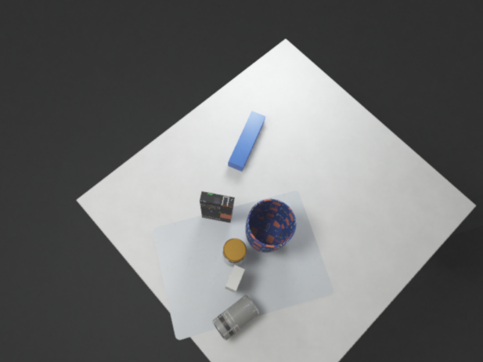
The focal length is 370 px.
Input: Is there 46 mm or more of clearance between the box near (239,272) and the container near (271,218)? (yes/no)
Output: yes
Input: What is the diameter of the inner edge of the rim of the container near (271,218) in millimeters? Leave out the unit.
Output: 127
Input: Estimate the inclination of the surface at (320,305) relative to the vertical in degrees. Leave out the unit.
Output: 90
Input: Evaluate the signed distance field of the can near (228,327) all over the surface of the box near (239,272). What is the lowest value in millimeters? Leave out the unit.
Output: 23
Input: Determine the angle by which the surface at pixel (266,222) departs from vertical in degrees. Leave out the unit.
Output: 90
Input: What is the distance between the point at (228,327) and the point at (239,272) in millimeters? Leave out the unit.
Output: 150
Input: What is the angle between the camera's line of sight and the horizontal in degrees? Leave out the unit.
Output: 70
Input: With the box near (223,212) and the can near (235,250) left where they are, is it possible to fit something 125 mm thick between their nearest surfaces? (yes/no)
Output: no
